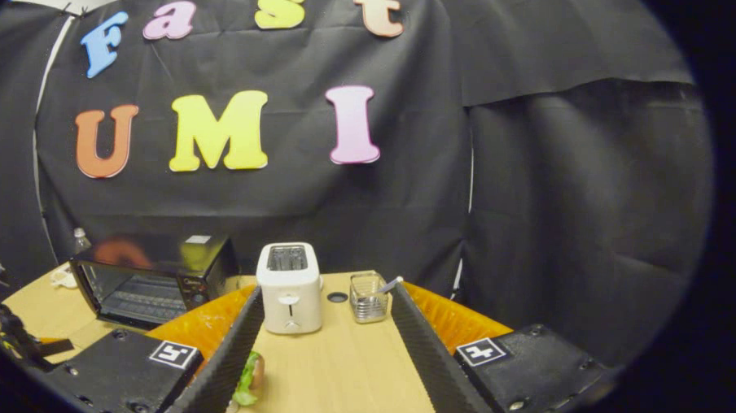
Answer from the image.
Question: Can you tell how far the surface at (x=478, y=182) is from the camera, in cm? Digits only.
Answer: 92.2

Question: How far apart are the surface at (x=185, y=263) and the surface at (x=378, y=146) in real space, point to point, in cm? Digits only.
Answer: 69.6

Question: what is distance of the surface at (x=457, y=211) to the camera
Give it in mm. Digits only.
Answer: 983

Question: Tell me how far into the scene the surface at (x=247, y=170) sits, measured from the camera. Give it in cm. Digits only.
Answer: 75.6

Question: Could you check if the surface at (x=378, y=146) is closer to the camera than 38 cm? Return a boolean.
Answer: false

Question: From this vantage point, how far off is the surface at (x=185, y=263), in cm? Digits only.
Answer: 39.5

